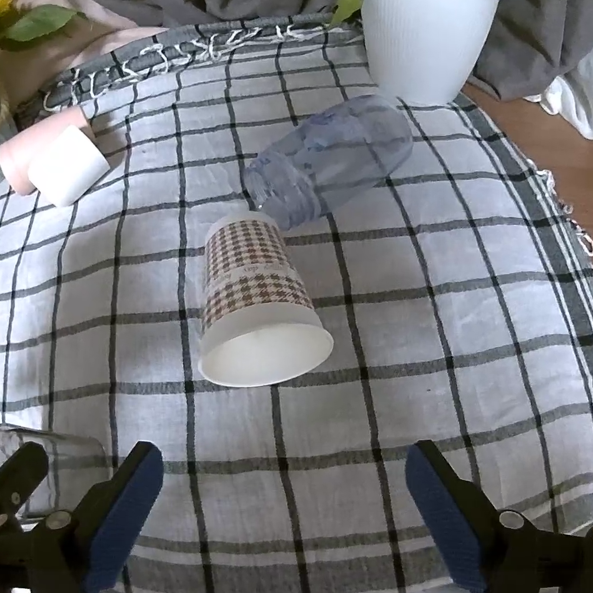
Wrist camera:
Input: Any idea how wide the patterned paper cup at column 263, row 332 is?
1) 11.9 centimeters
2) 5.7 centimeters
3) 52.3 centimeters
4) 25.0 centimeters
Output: 2
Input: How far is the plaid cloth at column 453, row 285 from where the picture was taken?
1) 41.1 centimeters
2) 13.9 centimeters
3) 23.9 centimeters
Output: 3
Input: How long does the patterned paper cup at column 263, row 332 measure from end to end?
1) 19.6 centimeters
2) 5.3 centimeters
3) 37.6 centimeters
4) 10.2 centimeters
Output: 4
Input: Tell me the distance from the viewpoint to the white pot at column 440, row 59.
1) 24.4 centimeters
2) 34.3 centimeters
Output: 1
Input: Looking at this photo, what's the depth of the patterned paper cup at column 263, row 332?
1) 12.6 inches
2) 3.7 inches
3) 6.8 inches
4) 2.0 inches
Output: 3
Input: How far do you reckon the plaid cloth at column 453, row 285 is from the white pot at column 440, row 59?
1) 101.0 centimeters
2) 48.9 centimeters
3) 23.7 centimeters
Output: 3
